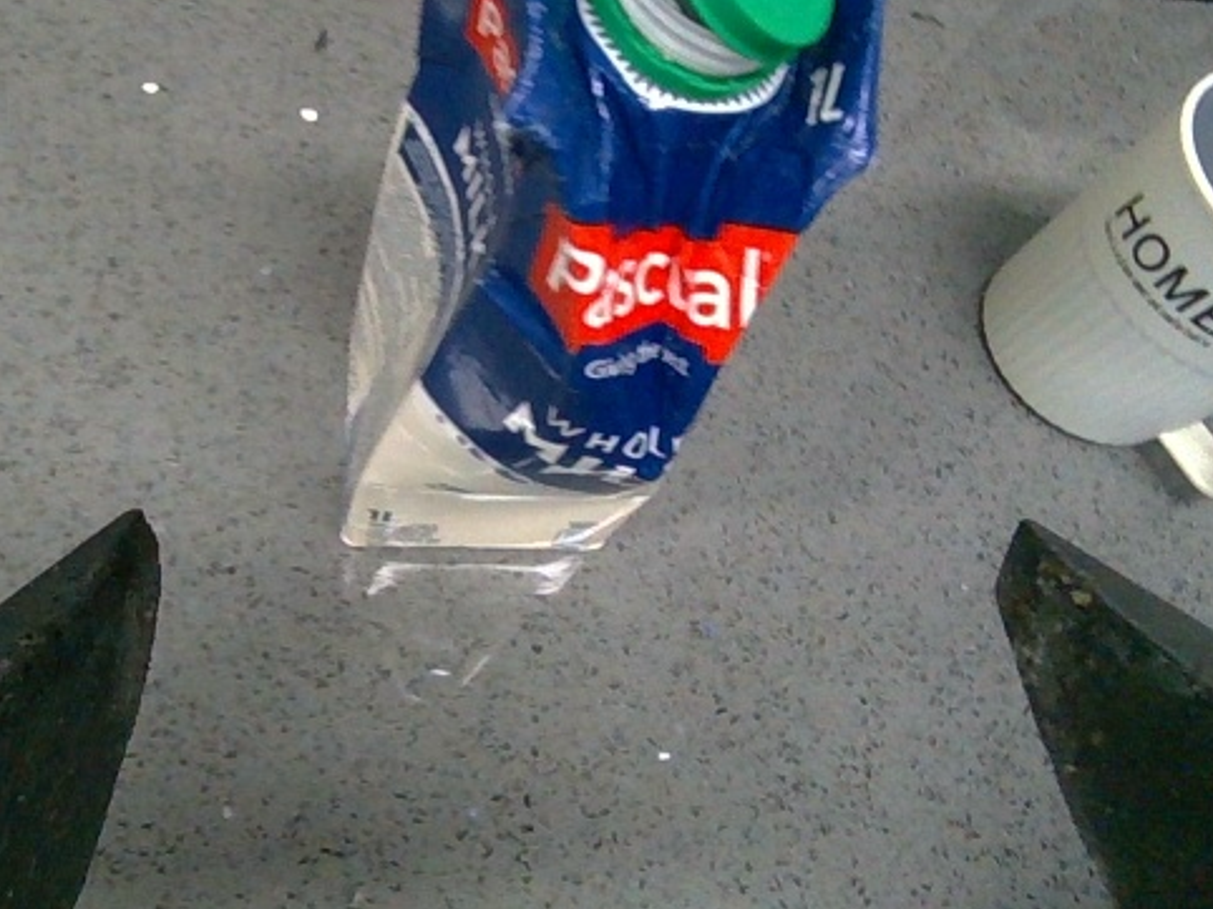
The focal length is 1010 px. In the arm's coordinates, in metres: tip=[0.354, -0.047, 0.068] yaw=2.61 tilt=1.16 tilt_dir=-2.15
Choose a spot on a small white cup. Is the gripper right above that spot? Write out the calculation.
Small white cup: at (1136, 318)
Going straight down, the gripper lands at: (426, 880)
Offset right in the image ≈ 0.193 m
Offset up in the image ≈ 0.138 m
Image right, in the arm's axes = (cos(yaw), sin(yaw)) = (cos(2.61), sin(2.61)) = (-0.862, 0.507)
Image up, in the arm's axes = (-sin(yaw), cos(yaw)) = (-0.507, -0.862)
Move = offset right * image right + offset up * image up = 0.193 * (-0.862, 0.507) + 0.138 * (-0.507, -0.862) = (-0.236, -0.021) m
New position = tip + move = (0.354, -0.047) + (-0.236, -0.021) = (0.118, -0.068) m
Distance to move = sqrt((-0.236)^2 + (-0.021)^2) = 0.237 m
Lined up (within 0.02 m)? 0.237 >= 0.02, so no
